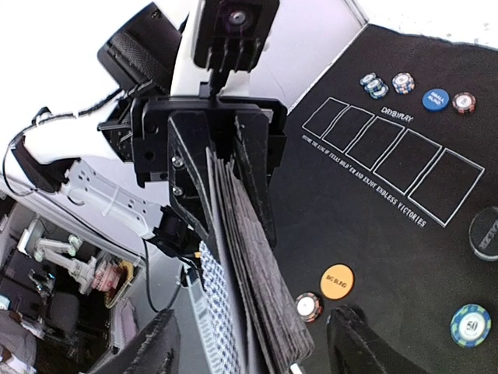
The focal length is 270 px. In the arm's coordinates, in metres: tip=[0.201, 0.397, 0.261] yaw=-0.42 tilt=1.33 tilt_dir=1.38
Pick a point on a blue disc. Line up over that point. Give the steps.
Blue disc: pixel (436, 97)
Spot straight below the gripper: (404, 349)
Error right in the image ≈ 0.202 m
Error up in the image ≈ 0.316 m
Image right, in the arm's axes = (cos(yaw), sin(yaw)) = (cos(-0.42), sin(-0.42)) = (0.913, -0.408)
Image up, in the arm's axes = (-sin(yaw), cos(yaw)) = (0.408, 0.913)
Move = error right × image right + error up × image up = 0.202 × (0.913, -0.408) + 0.316 × (0.408, 0.913) = (0.313, 0.206) m
New position = tip + move = (0.201, 0.397) + (0.313, 0.206) = (0.514, 0.603) m
Distance to move = √(0.313² + 0.206²) = 0.375 m
Lined up before moving (within 0.02 m)? 0.375 ≥ 0.02, so no
